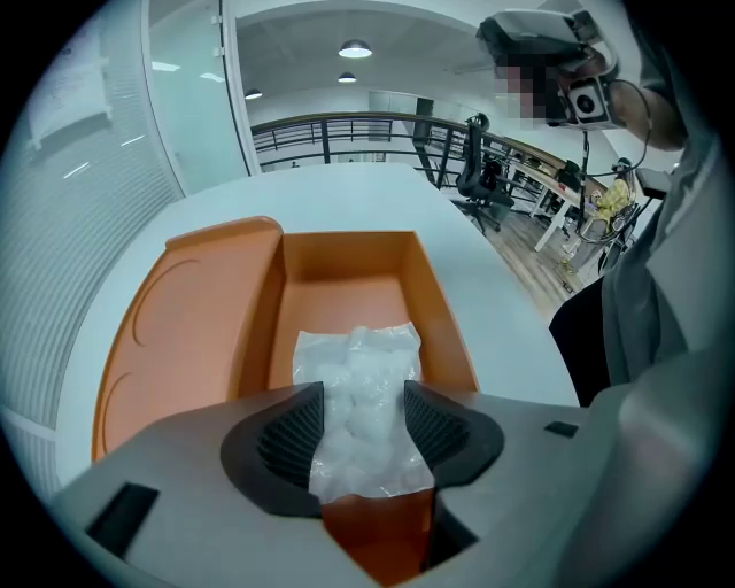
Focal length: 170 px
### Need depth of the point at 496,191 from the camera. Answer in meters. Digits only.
1.259

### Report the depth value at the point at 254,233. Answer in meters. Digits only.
0.137

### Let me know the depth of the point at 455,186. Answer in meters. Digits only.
1.884

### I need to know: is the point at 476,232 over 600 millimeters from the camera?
no

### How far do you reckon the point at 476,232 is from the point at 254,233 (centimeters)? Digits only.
32.5

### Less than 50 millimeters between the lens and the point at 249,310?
no

